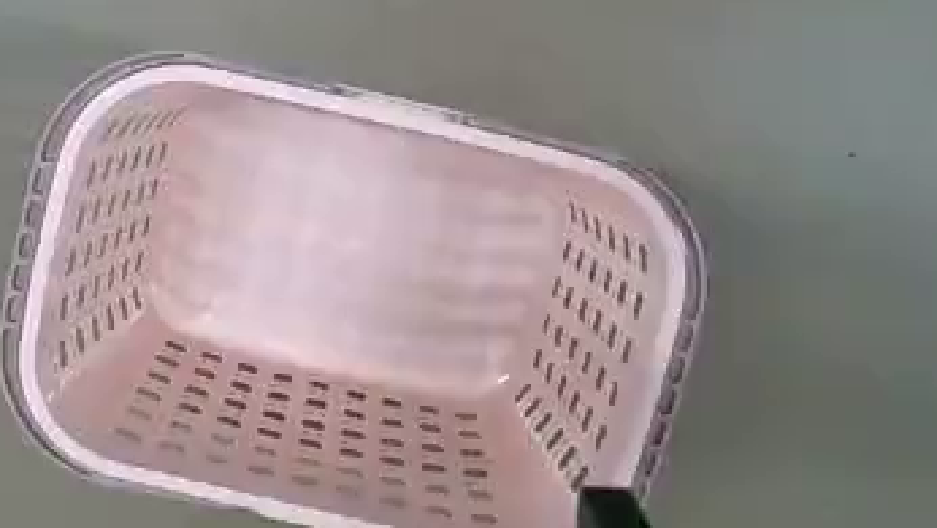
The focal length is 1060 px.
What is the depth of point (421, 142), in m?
0.621
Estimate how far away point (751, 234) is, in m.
0.631
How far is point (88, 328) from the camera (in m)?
0.540
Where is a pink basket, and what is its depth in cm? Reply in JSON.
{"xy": [383, 320], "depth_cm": 63.7}
